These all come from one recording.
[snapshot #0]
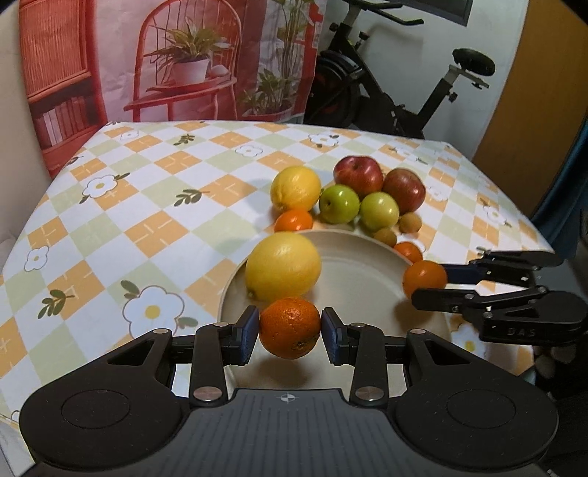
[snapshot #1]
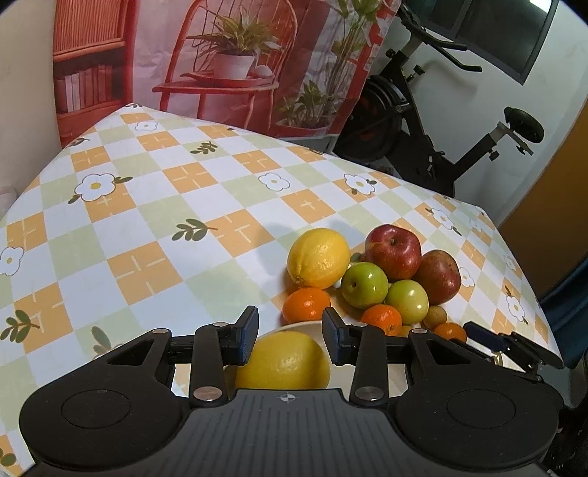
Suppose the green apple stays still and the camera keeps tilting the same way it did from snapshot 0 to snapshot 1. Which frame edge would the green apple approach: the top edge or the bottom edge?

The bottom edge

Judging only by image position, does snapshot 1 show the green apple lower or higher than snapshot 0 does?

Lower

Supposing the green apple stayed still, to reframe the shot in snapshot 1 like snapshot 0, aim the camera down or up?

Down

